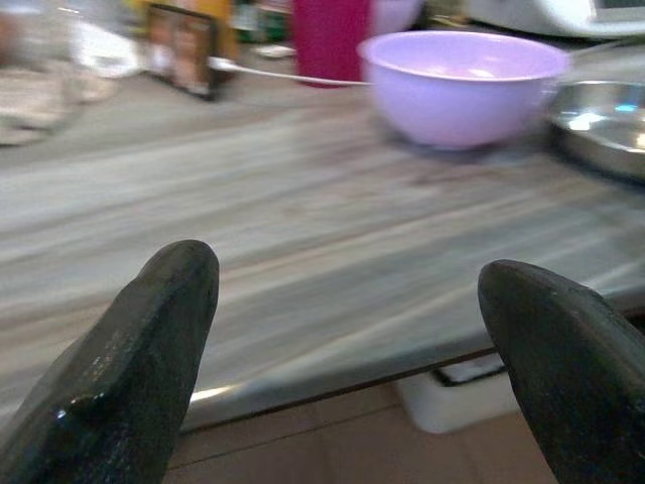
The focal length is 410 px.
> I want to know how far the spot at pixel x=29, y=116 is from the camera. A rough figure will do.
34cm
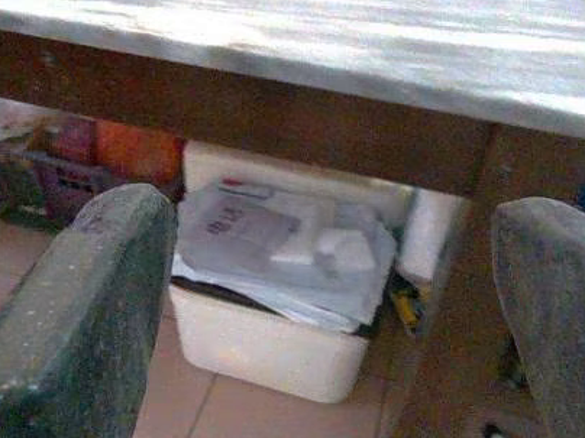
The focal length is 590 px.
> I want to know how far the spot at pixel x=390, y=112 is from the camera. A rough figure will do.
39cm
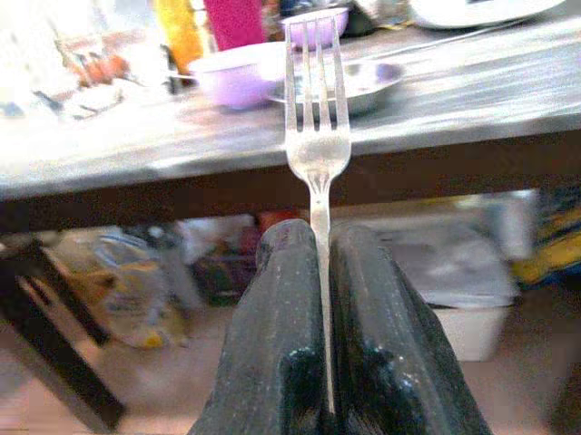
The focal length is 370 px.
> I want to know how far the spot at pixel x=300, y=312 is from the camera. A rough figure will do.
6cm
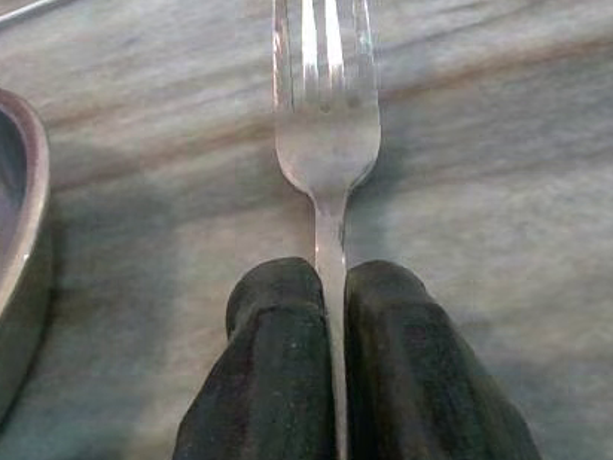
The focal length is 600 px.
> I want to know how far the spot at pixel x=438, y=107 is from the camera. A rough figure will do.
14cm
